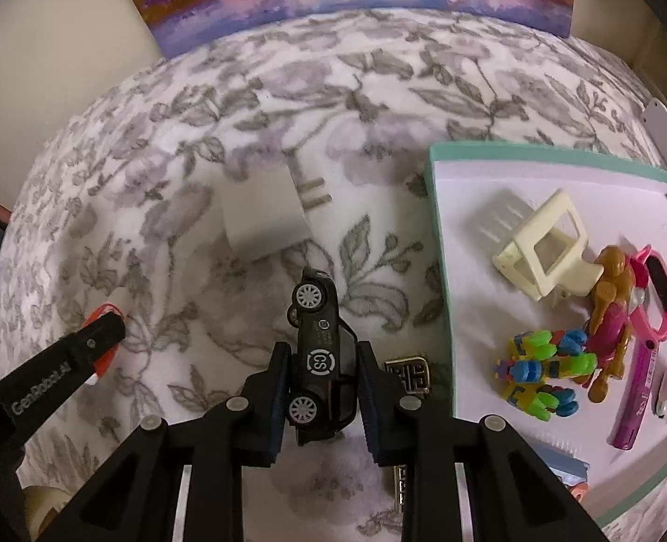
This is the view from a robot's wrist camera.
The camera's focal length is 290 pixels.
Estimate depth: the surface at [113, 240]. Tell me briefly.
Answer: The distance from the camera to the surface at [113, 240] is 0.193 metres.
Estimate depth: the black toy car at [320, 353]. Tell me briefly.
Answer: The distance from the camera to the black toy car at [320, 353] is 0.100 metres.
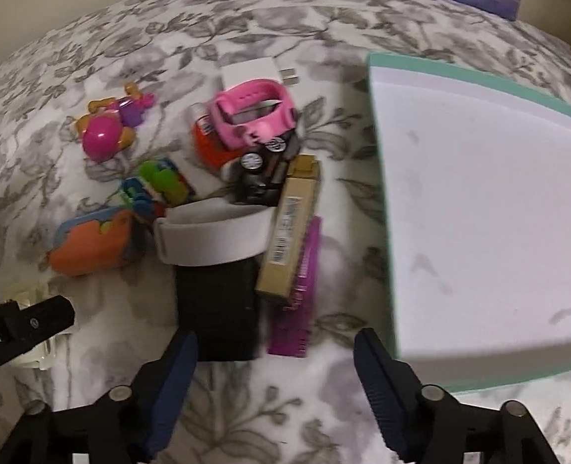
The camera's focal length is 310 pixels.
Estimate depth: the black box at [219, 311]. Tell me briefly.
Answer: The distance from the camera to the black box at [219, 311] is 0.136 metres.
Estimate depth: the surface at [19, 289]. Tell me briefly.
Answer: The distance from the camera to the surface at [19, 289] is 0.130 metres.
